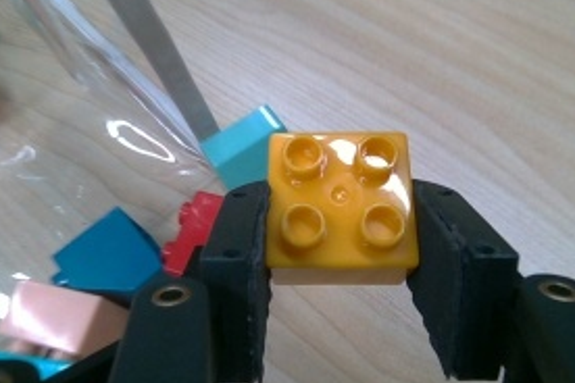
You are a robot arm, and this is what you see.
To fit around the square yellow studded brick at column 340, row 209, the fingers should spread 2.9 centimeters.
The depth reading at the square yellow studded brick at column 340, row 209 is 9.4 centimeters.
